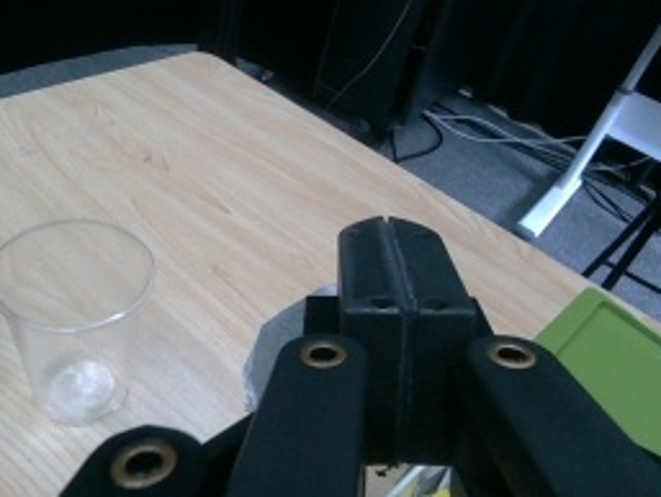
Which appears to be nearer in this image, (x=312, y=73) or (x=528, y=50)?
(x=312, y=73)

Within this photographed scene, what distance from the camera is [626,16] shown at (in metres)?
1.83

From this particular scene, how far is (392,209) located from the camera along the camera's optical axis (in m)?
0.52

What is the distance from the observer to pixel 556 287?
1.610ft

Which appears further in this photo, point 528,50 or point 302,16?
point 528,50

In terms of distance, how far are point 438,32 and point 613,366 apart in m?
1.48

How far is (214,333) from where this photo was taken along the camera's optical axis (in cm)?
36.4

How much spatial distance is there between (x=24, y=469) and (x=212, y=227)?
0.21 metres

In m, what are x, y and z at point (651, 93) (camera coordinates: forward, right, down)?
(1.819, 1.054, -0.506)

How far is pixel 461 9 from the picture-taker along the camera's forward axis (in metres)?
1.60

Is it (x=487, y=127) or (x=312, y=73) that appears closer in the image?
(x=312, y=73)

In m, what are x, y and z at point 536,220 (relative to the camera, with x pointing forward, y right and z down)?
(1.703, 0.627, -0.086)

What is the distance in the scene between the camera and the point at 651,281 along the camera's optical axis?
1648 mm

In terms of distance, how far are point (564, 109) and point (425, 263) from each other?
2237 millimetres

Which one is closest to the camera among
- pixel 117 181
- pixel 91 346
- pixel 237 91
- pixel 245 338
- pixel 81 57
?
pixel 91 346

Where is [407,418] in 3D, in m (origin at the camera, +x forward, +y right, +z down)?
(0.082, 0.011, 0.025)

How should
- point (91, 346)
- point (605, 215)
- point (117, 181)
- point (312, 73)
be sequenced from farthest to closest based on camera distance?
point (605, 215) > point (312, 73) > point (117, 181) > point (91, 346)

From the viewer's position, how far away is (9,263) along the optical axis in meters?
0.25

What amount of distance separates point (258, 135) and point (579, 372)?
403 millimetres

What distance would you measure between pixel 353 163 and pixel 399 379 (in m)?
0.49

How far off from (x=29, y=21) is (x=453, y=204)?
1.36 m

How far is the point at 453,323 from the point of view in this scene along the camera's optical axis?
0.08 m

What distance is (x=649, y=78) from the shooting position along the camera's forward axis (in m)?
1.80
